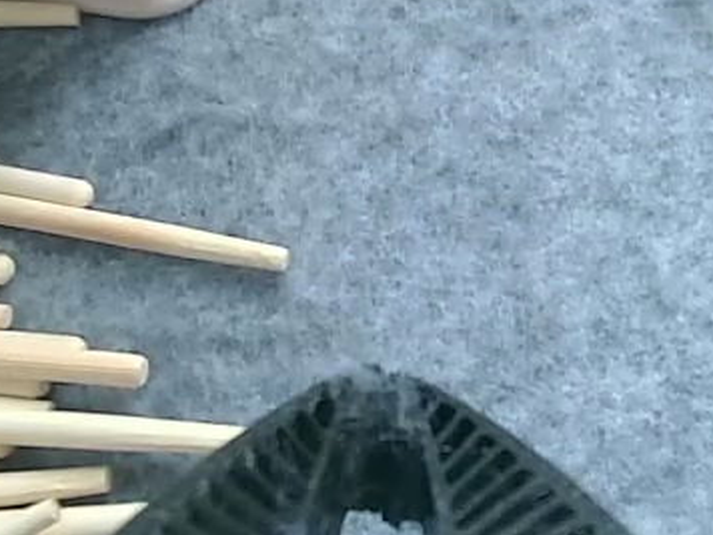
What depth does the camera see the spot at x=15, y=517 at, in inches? 5.7in.
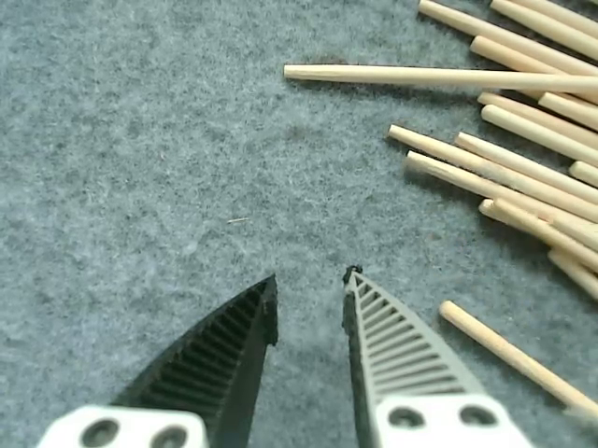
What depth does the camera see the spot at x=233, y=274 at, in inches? 5.7in.
